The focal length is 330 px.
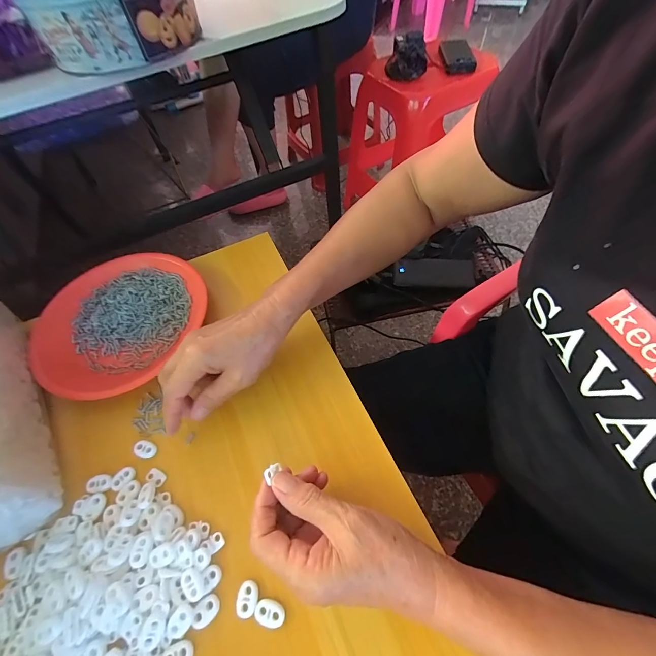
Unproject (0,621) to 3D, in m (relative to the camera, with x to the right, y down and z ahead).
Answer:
(-0.254, 0.228, 0.258)

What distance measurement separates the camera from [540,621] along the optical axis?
0.676 ft

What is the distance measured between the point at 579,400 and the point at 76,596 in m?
0.382

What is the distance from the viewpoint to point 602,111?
159mm

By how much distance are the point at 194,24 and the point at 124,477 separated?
53.6 cm

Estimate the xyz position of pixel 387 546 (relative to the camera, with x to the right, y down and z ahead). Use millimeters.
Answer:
(38, 142, 216)

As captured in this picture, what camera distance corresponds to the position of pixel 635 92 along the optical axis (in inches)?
5.90

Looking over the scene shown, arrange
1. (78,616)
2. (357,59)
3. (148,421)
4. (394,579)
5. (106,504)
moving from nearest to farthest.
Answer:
1. (394,579)
2. (78,616)
3. (106,504)
4. (148,421)
5. (357,59)

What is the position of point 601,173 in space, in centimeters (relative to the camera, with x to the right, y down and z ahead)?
(13.6, -7.7, 16.5)

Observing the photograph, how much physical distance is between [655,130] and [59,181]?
5.947 feet

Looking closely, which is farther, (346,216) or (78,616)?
(346,216)

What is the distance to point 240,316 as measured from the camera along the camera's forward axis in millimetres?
309

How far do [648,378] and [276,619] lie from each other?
0.291 metres

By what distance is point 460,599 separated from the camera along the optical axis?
0.209 meters

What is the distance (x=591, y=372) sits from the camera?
0.640 ft

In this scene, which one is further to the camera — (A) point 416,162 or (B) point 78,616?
(A) point 416,162

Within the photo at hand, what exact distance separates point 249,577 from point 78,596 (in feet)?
0.414

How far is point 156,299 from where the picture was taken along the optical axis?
1.325 feet

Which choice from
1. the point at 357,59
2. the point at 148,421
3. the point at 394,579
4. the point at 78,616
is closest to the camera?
the point at 394,579

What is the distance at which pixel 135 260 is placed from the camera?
0.436 meters

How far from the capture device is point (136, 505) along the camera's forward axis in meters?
0.290

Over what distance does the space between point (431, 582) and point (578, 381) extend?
0.157 metres
